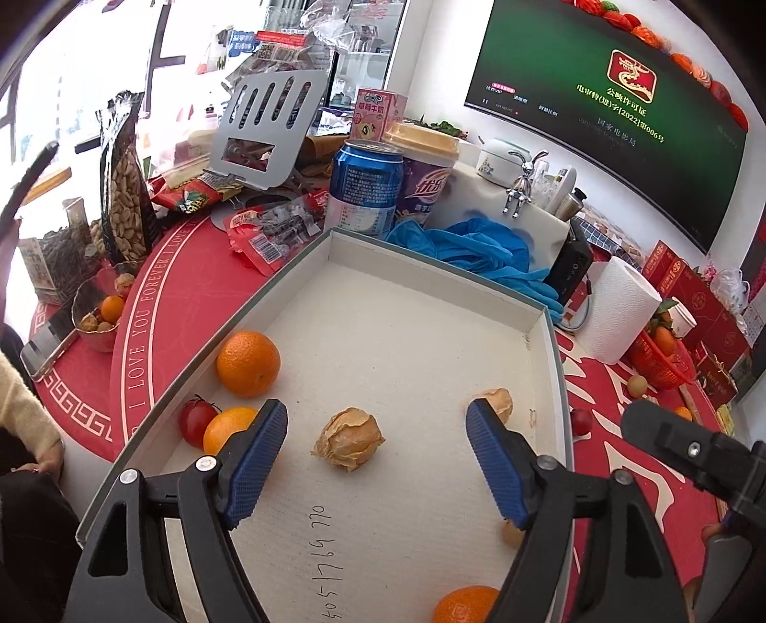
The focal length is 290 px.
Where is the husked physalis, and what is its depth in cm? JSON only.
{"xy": [347, 444], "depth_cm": 12.4}
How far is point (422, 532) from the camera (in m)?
0.119
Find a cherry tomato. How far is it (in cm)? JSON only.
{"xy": [195, 421], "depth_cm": 11.5}
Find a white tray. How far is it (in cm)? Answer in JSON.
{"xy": [411, 287], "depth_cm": 26.0}
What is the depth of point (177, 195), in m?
0.272
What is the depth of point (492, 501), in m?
0.136
